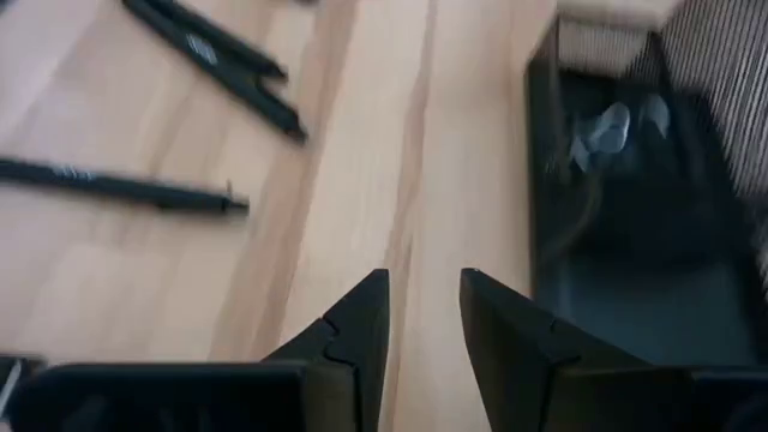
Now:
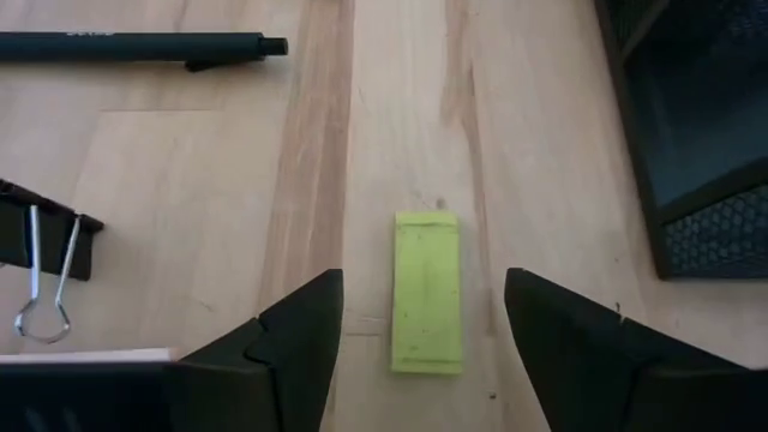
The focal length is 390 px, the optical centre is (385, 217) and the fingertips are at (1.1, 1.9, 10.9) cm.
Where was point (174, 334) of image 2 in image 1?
out of view
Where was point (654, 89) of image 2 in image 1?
[565, 275]
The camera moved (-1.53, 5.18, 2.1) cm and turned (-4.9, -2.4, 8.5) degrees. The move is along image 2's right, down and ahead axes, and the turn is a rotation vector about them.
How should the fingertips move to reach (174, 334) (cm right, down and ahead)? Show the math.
In image 1: out of view, so can't triangulate
Depth by eye ~ 11.7 cm
Right of the camera = (x - centre x) * depth / focal length = (174 - 385) * 11.7 / 390 = -6.3 cm
Down from the camera = (y - centre y) * depth / focal length = (334 - 217) * 11.7 / 390 = 3.5 cm
From the fingertips = (right, down, depth) - fingertips = (-6.3, 3.5, 11.7) - (1.1, 1.9, 10.9) = (-7.4, 1.6, 0.8) cm
Between the fingers? no
